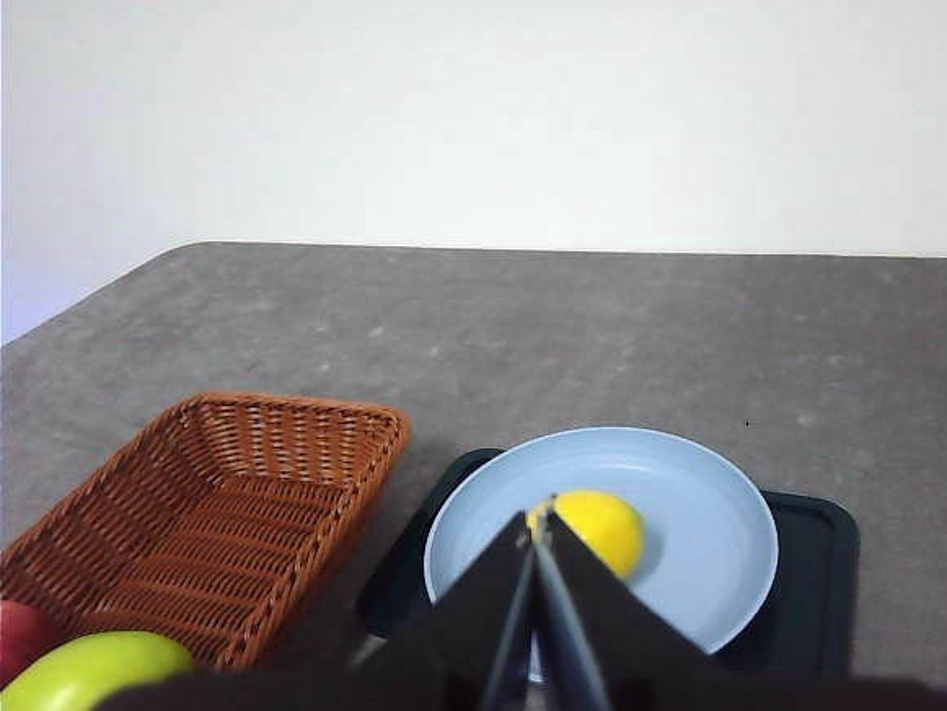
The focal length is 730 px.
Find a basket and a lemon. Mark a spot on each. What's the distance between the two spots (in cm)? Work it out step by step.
Basket: at (227, 514), depth: about 51.1 cm
Lemon: at (603, 527), depth: about 39.0 cm
Gap across the image: about 25.0 cm
Depth gap = 51.1 - 39.0 = 12.1 cm
Distance = sqrt(gap across the image^2 + depth gap^2) = sqrt(25.0^2 + 12.1^2) = 27.8 cm
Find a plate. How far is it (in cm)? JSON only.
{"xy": [703, 538], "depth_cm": 43.1}
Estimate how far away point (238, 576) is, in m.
0.458
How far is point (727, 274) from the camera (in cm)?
72.9
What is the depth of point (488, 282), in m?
0.790
